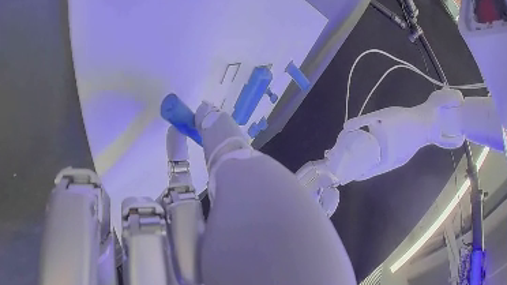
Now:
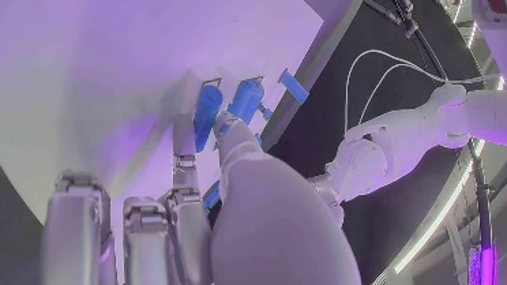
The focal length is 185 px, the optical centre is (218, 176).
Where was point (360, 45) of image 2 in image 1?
[364, 44]
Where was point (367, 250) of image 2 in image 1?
[362, 242]
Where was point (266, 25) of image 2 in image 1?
[277, 23]
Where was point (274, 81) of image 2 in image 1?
[281, 70]
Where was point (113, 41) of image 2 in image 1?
[175, 28]
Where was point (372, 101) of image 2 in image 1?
[373, 97]
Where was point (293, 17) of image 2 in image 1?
[300, 17]
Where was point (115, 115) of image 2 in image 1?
[165, 81]
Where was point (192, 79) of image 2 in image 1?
[219, 62]
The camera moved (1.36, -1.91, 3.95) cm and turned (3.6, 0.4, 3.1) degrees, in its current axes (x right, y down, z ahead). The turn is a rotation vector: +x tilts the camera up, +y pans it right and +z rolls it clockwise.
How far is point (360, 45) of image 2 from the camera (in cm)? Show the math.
In image 1: (364, 44)
Lens distortion: too large to triangulate
Depth by eye ≈ 48.5 cm
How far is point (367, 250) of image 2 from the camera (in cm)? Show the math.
In image 1: (362, 242)
Lens distortion: too large to triangulate
Depth by eye ≈ 85.7 cm
